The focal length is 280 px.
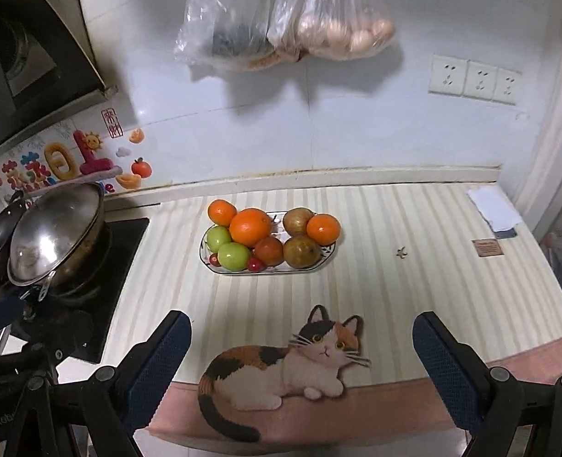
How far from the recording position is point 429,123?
1.864 feet

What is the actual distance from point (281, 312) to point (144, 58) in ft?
1.908

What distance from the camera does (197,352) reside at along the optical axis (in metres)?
0.445

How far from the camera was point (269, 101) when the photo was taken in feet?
1.828

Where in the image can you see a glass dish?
(326, 251)

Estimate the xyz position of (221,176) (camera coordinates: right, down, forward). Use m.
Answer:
(-0.152, -0.133, 0.707)

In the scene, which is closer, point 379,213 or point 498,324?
point 498,324

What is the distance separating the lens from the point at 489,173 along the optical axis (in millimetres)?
640

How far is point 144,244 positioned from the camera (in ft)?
2.124

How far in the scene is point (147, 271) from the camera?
58.5 cm

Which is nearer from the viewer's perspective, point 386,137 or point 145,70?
point 145,70

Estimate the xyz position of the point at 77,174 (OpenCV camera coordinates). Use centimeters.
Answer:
(-61.5, -16.4, 68.3)

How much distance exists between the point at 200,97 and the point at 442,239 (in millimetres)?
609

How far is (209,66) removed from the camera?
0.495m

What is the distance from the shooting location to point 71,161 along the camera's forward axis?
0.647 m

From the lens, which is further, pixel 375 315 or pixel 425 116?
pixel 425 116

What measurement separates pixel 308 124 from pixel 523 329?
627 mm

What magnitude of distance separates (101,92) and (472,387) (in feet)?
2.093
